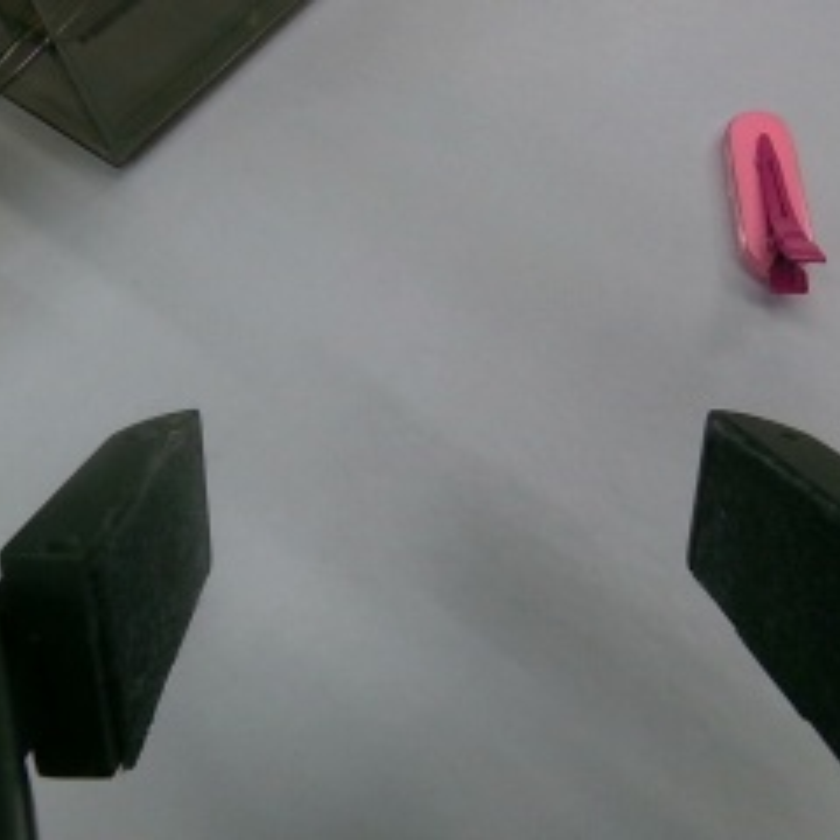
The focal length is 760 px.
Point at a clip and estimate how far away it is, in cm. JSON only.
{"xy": [764, 197], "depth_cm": 16.8}
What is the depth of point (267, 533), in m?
0.15
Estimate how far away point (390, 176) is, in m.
0.19
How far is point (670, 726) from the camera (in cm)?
13.2
